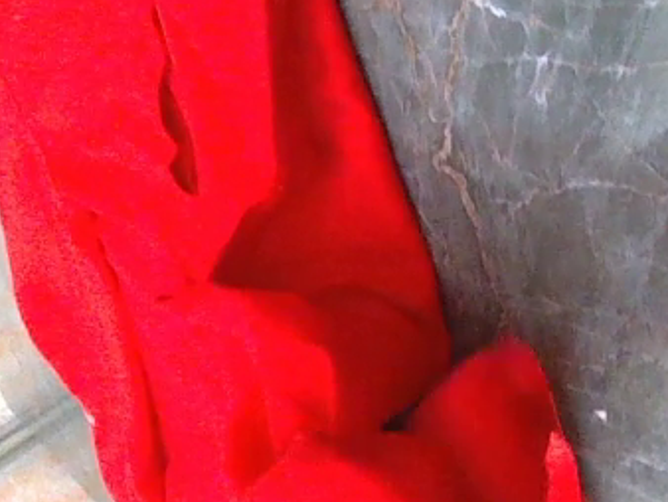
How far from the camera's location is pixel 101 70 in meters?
0.294

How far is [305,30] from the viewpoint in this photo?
199mm

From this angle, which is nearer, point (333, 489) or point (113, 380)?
point (333, 489)

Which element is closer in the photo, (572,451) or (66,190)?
(572,451)

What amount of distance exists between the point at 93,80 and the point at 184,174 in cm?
4.9

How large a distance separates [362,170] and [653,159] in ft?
0.274

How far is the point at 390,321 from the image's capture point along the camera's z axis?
21.7cm

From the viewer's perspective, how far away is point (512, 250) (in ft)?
0.642

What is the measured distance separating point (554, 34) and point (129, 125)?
18.8cm

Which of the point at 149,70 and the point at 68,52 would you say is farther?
the point at 68,52

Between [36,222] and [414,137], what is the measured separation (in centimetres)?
28.2

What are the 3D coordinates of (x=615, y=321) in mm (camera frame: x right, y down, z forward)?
(69, 17, 182)

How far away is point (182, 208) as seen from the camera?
29.9 centimetres

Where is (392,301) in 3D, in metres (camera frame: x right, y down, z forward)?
(0.017, 0.015, 0.223)

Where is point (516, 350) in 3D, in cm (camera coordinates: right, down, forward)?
(5.1, 2.8, 21.1)

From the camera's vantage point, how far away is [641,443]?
196mm

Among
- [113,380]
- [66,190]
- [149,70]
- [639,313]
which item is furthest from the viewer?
[113,380]

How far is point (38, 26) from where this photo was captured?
0.307 m

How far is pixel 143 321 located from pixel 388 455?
0.827 ft

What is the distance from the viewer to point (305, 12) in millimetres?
197

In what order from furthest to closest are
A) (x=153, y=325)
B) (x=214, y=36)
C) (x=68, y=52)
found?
1. (x=153, y=325)
2. (x=68, y=52)
3. (x=214, y=36)

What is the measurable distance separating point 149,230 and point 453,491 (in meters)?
0.197

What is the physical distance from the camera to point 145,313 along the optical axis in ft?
1.322
